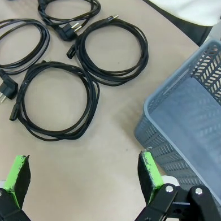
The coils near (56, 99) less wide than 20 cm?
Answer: Yes.
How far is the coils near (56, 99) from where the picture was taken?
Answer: 40.9 cm.
